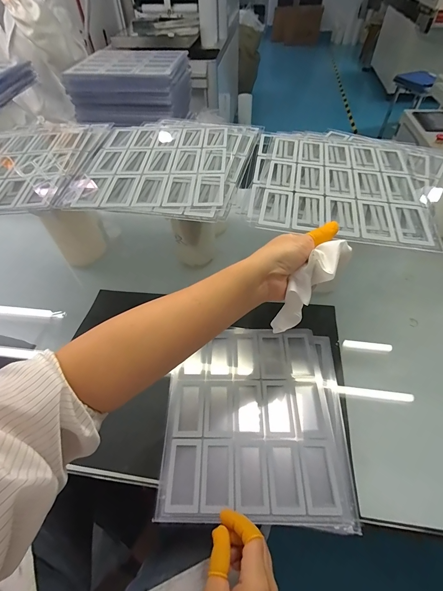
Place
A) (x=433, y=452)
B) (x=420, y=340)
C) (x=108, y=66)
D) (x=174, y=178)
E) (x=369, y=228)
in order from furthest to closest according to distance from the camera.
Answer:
(x=108, y=66) → (x=420, y=340) → (x=433, y=452) → (x=174, y=178) → (x=369, y=228)

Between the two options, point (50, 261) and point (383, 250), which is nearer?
point (383, 250)

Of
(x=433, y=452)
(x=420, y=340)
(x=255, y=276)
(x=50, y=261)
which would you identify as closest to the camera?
(x=255, y=276)

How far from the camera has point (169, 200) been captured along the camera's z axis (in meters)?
0.40

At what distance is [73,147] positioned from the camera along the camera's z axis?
0.51 m

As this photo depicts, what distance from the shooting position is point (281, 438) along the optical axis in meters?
0.39

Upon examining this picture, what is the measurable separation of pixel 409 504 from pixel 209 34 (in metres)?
2.89

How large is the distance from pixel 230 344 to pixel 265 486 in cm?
20.7

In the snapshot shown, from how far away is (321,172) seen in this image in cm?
44.8

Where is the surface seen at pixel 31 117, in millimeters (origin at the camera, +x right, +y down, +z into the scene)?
(-735, -688, 1101)

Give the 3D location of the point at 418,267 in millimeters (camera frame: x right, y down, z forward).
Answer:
(477, -67, 690)

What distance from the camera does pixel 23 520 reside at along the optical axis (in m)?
0.18

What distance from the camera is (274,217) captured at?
37.7 cm

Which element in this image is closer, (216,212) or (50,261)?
(216,212)

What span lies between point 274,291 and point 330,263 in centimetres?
6.6

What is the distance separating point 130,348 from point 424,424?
0.69 meters

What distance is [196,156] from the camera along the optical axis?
0.47m

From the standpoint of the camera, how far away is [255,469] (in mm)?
372

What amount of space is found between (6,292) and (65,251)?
49.3 cm

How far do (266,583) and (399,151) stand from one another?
0.62 metres

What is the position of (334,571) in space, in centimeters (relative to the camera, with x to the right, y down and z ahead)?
(40.8, 99.7, 103.1)

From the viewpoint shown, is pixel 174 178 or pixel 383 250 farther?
pixel 383 250

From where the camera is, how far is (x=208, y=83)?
6.233 feet
